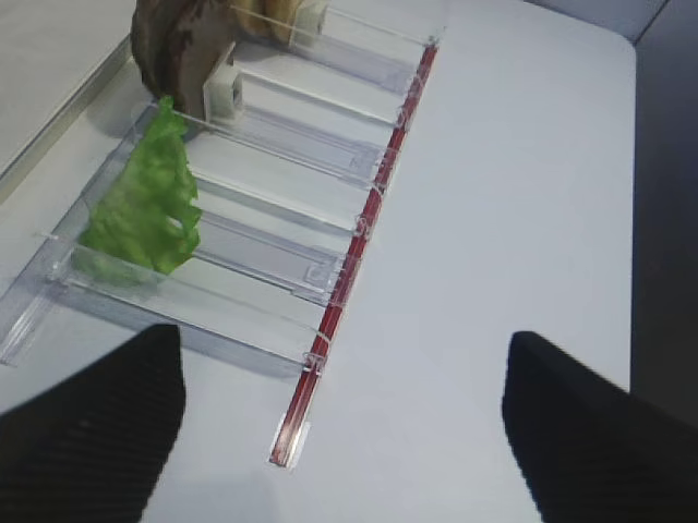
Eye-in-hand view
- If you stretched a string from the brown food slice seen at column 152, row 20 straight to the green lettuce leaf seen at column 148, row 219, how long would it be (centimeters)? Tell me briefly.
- Straight line: 12.8 cm.
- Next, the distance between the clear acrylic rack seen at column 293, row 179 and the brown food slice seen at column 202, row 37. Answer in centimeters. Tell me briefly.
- Straight line: 11.4 cm.
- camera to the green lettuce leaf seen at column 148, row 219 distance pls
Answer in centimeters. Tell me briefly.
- Maybe 30.1 cm.
